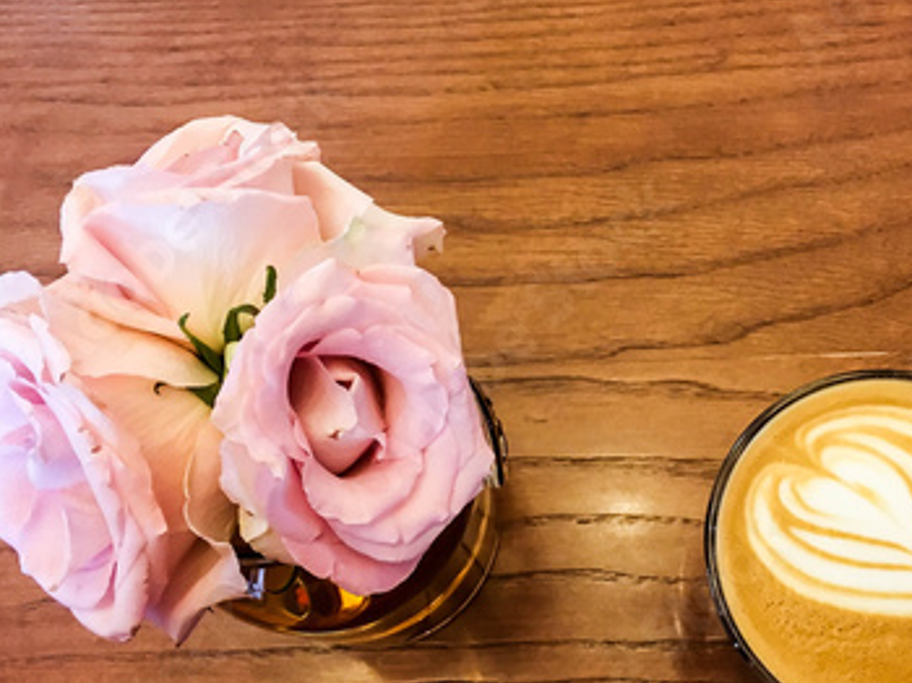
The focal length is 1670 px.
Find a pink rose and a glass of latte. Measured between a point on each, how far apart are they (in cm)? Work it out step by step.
Pink rose: pixel (220, 225), depth ≈ 31.0 cm
Glass of latte: pixel (897, 556), depth ≈ 39.8 cm
Offset in the image plane ≈ 16.0 cm
Depth offset = 39.8 - 31.0 = 8.8 cm
Total distance = sqrt(offset in the image plane^2 + depth offset^2) = sqrt(16.0^2 + 8.8^2) = 18.3 cm
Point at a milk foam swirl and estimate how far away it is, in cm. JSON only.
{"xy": [889, 517], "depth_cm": 40.2}
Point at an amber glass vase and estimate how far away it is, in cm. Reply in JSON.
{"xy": [399, 603], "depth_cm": 39.8}
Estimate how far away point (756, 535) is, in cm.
40.5
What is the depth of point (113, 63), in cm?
47.9
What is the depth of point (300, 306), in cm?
29.9
